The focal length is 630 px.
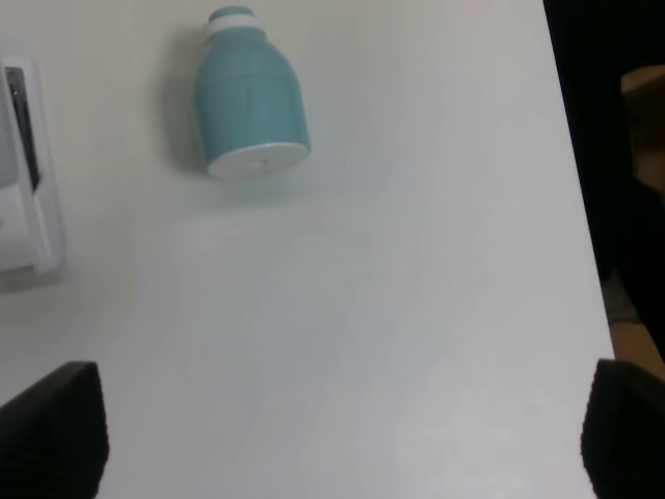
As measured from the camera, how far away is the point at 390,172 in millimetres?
435

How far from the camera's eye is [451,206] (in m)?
0.44

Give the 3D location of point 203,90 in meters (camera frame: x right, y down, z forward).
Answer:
(-0.071, -0.087, 0.345)

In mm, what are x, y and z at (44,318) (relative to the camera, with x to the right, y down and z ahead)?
(-174, 41, 383)

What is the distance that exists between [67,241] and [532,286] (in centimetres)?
30.6

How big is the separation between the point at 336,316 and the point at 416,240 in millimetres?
76

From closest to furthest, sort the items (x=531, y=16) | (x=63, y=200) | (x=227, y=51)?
1. (x=227, y=51)
2. (x=63, y=200)
3. (x=531, y=16)

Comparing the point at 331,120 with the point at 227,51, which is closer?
the point at 227,51

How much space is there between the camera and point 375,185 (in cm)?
43.2

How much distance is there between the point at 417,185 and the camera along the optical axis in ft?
1.43

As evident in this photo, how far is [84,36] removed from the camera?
41.5 cm

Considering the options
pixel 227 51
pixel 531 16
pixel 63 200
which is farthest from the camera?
pixel 531 16

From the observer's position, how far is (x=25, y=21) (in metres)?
0.41

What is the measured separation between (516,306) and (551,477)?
0.11 metres

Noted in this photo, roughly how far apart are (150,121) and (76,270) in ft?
0.35

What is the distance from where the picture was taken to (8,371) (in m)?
0.37

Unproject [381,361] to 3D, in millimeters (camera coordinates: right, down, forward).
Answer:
(31, 72, 412)

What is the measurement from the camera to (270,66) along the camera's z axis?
342mm

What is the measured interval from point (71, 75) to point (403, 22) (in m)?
0.23

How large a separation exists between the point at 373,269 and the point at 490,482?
0.16 meters

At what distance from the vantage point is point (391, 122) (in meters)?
0.44

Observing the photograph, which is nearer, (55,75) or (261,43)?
(261,43)

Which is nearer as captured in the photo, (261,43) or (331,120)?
(261,43)
